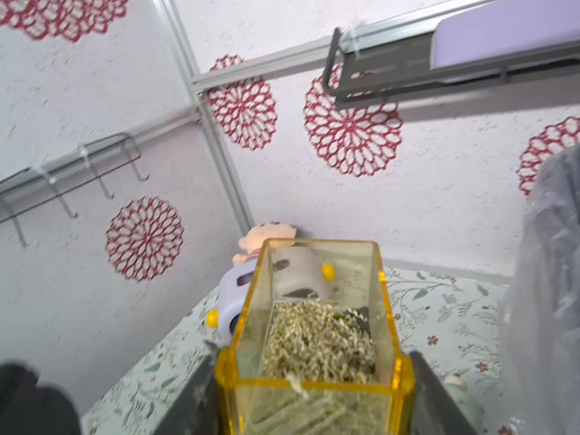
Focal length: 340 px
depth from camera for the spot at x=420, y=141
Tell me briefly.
Roughly 57.2cm.
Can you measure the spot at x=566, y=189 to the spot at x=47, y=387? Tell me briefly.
38.5cm or so.
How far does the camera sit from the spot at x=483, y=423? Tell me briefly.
41.3cm or so.
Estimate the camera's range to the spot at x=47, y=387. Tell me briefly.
It's 21.2cm away.
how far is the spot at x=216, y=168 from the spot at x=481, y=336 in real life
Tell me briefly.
Around 67.9cm.
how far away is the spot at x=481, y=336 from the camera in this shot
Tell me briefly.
Somewhere near 50.3cm.
